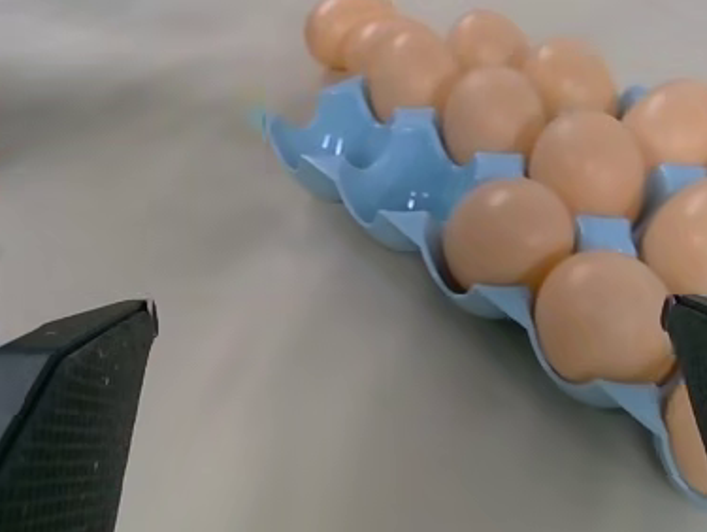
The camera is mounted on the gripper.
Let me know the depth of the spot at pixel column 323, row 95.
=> 33.0 centimetres.
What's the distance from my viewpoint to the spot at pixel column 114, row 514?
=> 9.0 centimetres.
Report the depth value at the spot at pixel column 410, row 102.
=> 32.5 centimetres.
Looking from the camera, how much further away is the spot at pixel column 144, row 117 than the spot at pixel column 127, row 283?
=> 9.0 centimetres.
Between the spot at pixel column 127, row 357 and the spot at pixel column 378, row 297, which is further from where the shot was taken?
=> The spot at pixel column 378, row 297.
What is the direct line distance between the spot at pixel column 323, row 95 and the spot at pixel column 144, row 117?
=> 10.4 centimetres.
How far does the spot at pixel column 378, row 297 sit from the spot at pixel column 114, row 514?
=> 19.6 centimetres.
